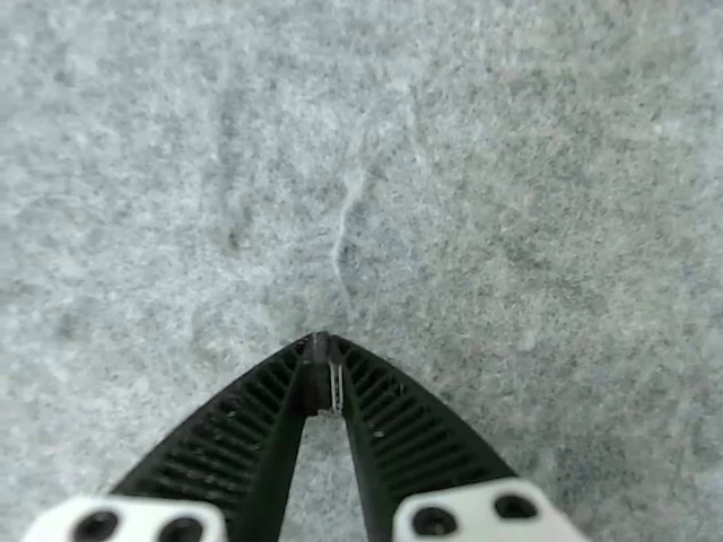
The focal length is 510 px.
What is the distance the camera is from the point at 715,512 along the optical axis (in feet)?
0.448

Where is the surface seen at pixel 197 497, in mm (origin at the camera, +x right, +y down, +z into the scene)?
(-23, 36, 79)

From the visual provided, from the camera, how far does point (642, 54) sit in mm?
124

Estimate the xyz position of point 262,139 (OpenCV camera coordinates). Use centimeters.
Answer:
(-2.1, -3.1, 12.5)

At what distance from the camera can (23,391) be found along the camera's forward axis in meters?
0.133

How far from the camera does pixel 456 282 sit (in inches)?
5.12

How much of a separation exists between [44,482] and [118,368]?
0.122 feet

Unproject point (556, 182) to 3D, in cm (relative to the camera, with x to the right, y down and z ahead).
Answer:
(5.1, -2.0, 12.8)

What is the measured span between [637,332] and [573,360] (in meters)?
0.018

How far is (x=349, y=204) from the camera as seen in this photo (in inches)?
5.02

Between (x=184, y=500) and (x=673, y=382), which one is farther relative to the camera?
(x=673, y=382)

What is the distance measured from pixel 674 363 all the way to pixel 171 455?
0.123 meters

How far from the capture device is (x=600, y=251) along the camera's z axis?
0.129 metres

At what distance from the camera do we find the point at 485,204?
0.128 meters

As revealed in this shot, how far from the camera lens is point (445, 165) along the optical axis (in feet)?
0.415

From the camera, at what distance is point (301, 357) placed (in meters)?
0.116

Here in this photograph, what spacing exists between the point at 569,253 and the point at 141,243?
0.352 feet

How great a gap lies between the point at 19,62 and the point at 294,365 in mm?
100

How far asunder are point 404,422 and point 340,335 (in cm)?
4.0
